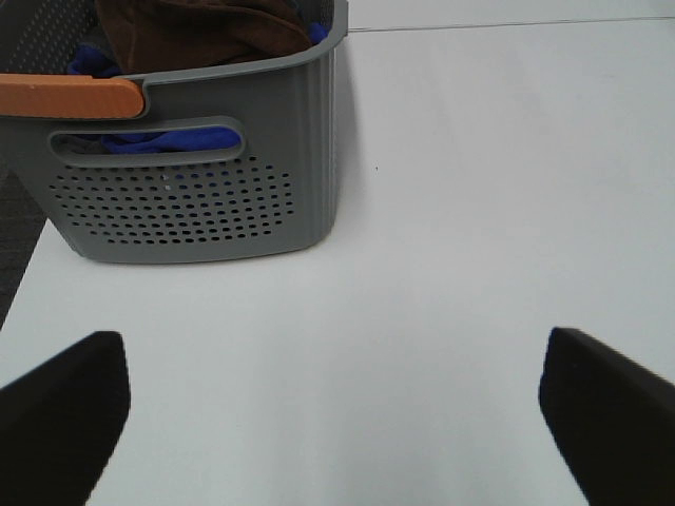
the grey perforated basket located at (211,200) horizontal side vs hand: left
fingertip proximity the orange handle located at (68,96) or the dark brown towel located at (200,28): the orange handle
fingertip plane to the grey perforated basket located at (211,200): 270 mm
